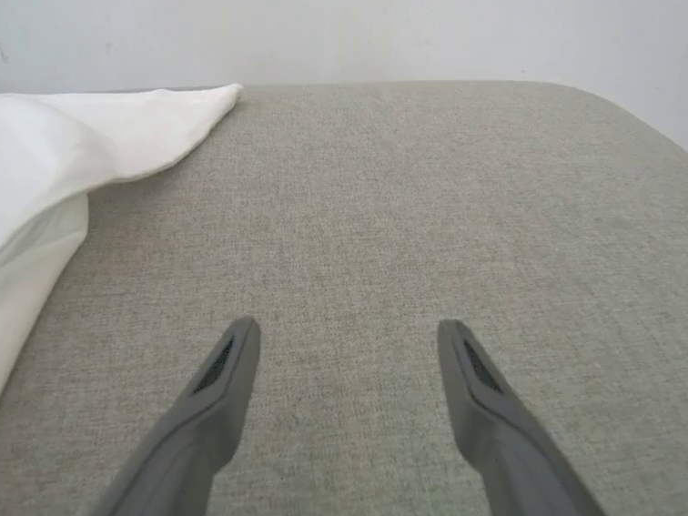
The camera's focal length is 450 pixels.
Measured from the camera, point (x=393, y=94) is 13.3 inches away.
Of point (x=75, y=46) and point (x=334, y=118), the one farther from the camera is point (x=75, y=46).
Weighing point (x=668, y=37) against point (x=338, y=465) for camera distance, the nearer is point (x=338, y=465).
